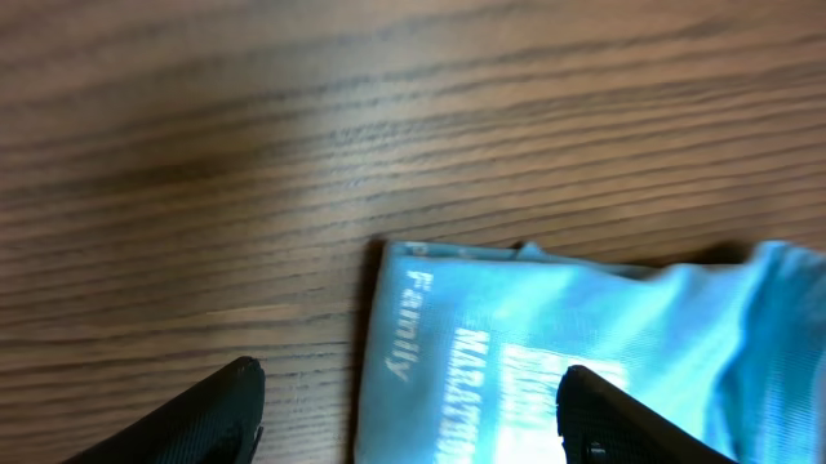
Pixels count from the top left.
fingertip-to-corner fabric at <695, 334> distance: 0.155 m
